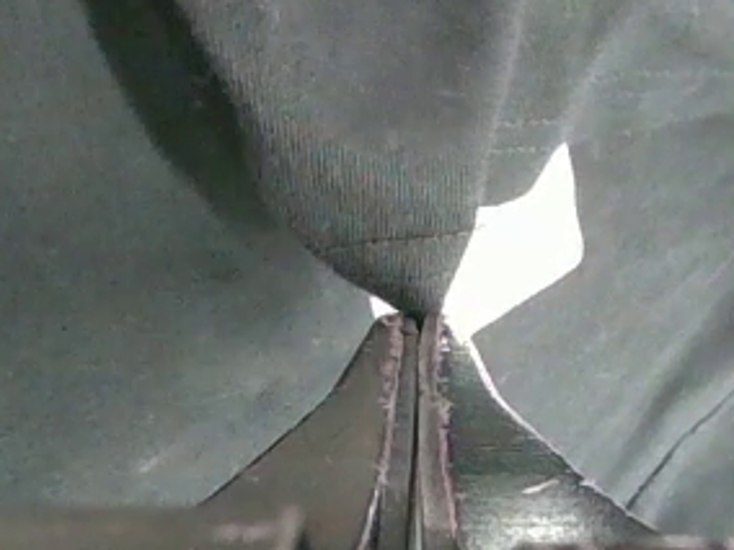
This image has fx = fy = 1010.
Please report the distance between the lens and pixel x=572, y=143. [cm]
18.6 cm.
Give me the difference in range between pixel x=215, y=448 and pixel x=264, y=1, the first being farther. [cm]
3.6 cm.
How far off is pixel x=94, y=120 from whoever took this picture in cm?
12.5 cm.
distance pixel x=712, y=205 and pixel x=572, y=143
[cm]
5.6 cm.
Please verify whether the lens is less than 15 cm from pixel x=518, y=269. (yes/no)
No.
